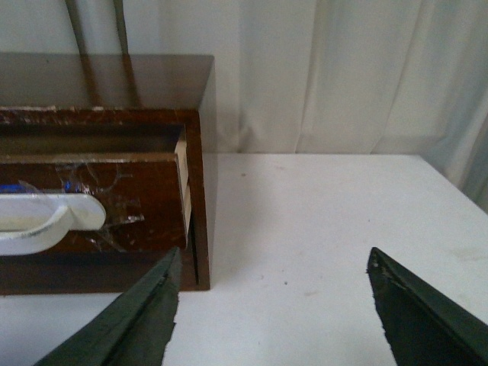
quick check: the handle left or right of the tool tip
Answer: Left
How much further along its pointing direction must the tool tip go to reach the level of the handle?
Answer: 9.0 cm
